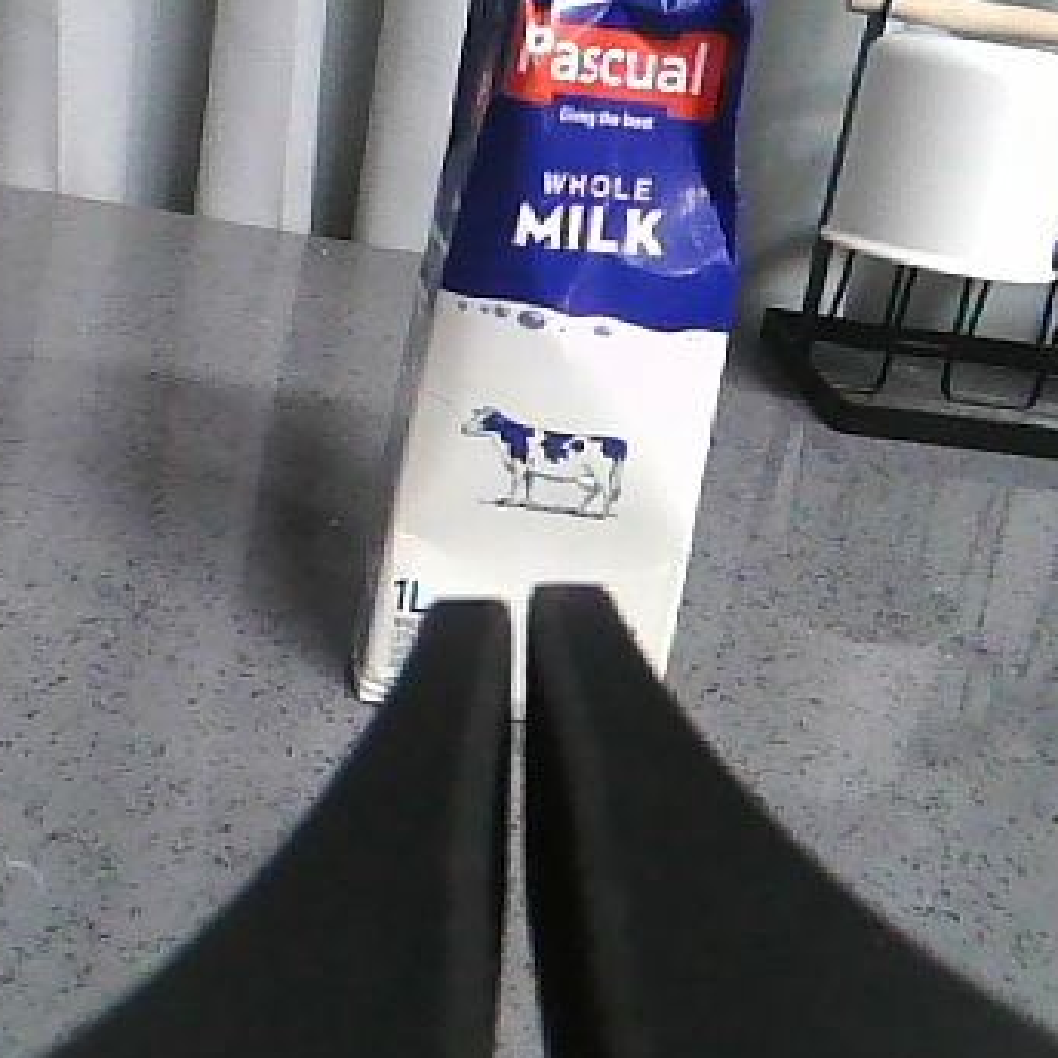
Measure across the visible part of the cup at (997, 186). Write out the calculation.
True span ≈ 8.9 cm
Opposite edges: (978, 279), (1027, 51)
Span in the image = √((1027 - 978)² + (279 - 51)²) = 233 px
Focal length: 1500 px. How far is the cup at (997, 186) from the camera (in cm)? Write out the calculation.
Distance from the camera = focal length · true span / span in the image = 1500 · 8.9 / 233 = 57.3 cm
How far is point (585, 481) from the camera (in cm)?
34.4
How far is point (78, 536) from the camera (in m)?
0.420
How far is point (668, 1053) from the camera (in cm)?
6.3
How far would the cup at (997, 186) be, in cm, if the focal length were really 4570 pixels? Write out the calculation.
Distance from the camera = focal length · true span / span in the image = 4570 · 8.9 / 233 = 174.6 cm
